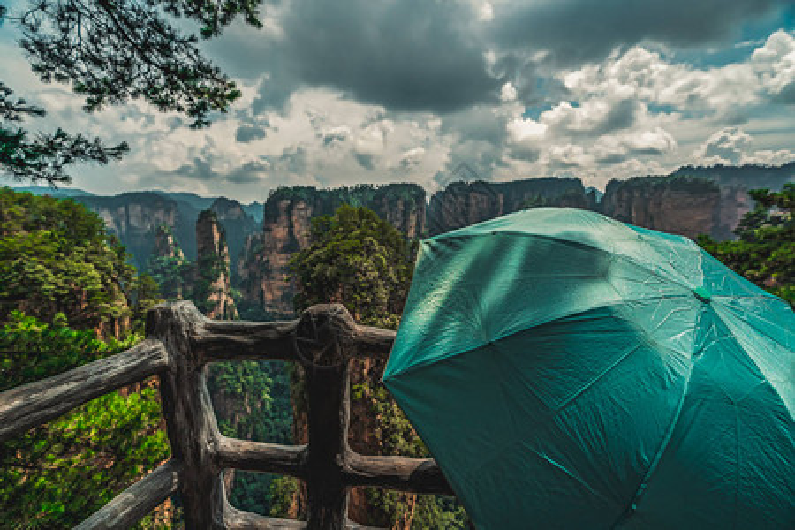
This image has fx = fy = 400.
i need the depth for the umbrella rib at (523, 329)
roughly 62.2 centimetres

